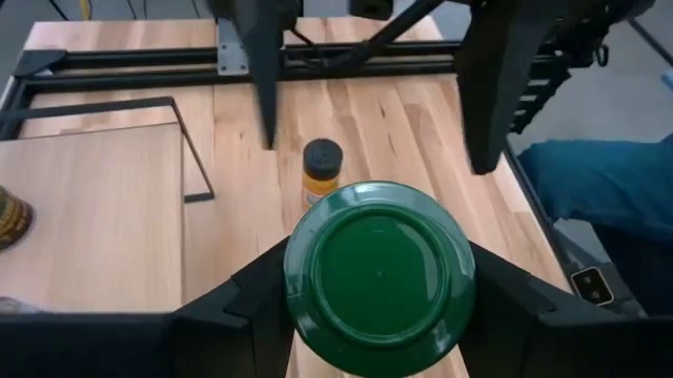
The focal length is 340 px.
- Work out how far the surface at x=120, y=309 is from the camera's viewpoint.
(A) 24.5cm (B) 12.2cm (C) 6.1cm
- (A)
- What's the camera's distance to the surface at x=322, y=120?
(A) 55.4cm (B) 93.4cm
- (A)
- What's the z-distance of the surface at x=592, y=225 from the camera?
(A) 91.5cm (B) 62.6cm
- (B)
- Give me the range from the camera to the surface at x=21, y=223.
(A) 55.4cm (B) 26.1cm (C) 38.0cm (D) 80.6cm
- (B)
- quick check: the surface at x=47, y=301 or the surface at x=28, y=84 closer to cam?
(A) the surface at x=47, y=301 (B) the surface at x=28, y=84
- (A)
